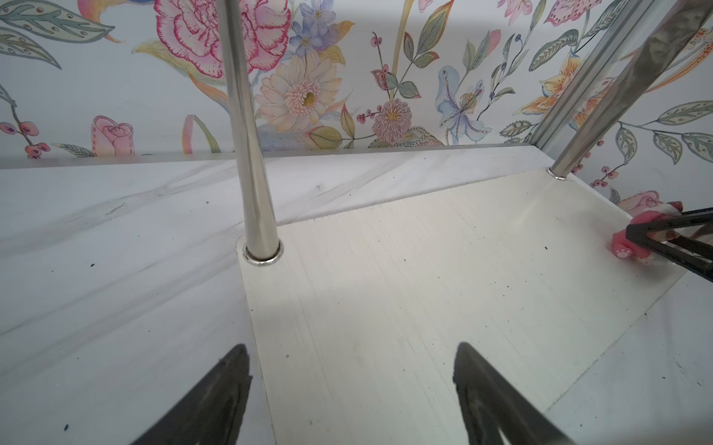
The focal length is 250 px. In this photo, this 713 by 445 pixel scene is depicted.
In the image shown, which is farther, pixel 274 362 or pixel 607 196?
pixel 607 196

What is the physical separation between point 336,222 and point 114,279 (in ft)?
0.691

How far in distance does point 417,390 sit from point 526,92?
2.232ft

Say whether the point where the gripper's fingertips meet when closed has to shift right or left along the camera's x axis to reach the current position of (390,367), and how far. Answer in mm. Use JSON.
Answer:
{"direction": "right", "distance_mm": 26}

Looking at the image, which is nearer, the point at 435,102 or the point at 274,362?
the point at 274,362

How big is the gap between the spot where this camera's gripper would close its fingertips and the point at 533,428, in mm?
56

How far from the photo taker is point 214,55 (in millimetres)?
335

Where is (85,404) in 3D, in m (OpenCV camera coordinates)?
(-0.184, 0.122, 0.173)

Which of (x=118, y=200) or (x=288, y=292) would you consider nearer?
(x=288, y=292)

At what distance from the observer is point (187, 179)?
13.15 inches

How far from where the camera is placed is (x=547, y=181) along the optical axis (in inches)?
15.08

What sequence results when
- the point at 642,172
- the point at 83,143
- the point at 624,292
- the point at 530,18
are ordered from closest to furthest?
the point at 624,292, the point at 83,143, the point at 530,18, the point at 642,172

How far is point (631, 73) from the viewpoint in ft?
1.014

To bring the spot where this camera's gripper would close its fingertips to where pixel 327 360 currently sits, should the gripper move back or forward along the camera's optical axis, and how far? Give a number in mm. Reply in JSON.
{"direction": "forward", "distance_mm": 66}

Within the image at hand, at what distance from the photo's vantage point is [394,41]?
1.355 feet

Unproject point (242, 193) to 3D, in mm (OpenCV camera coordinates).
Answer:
(-71, -14, 162)

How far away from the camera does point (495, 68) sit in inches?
20.45

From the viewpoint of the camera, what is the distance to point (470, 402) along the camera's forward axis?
8.4 centimetres

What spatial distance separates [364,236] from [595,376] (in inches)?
10.90

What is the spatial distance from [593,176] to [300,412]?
795mm

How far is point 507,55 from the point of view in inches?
19.93

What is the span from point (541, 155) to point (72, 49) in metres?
0.847

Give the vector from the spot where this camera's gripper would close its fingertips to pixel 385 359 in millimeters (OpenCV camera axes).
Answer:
(23, 39, 73)

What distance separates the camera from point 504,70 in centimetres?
53.1

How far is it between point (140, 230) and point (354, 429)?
0.281 meters

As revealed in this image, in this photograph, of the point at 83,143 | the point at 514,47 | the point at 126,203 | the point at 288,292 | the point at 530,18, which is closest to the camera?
the point at 288,292

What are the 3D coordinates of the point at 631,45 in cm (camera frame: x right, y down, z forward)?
(58.2, -33.4, 52.2)
